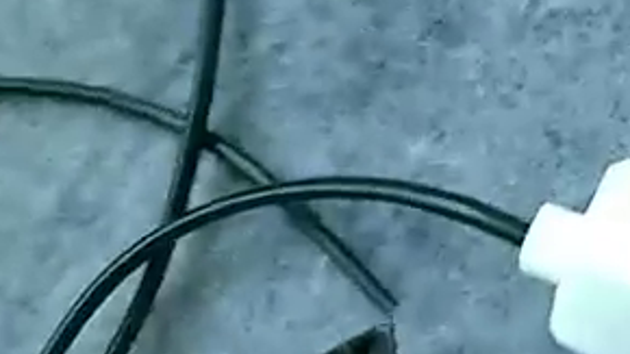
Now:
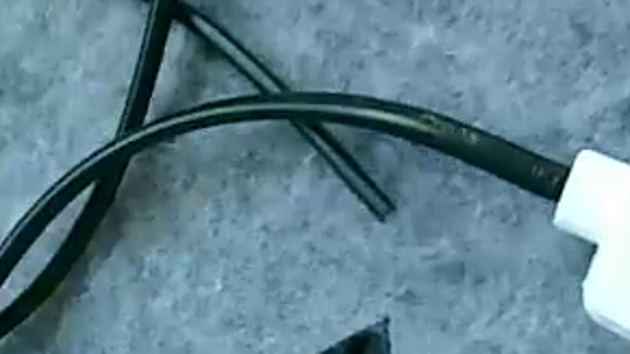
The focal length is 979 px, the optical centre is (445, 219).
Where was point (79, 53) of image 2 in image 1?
[127, 182]
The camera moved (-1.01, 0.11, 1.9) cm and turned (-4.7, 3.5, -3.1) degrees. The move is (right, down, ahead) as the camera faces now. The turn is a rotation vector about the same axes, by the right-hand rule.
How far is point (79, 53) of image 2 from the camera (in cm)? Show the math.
In image 1: (127, 182)
Lens distortion: small
Without the rotation = (127, 182) rotated by (4.7, -3.5, 3.1) degrees = (62, 80)
Shift in y = 80 - 53 = 27 px
Pixels from centre = 80 - 219 = -139 px
Depth = (focal length * move down - pixels from centre * move ahead) / shift = (979 * 0.11 - (-139) * 1.9) / 27 = (107.69 - (-264.1)) / 27 = 371.79 / 27 = 13.8 cm
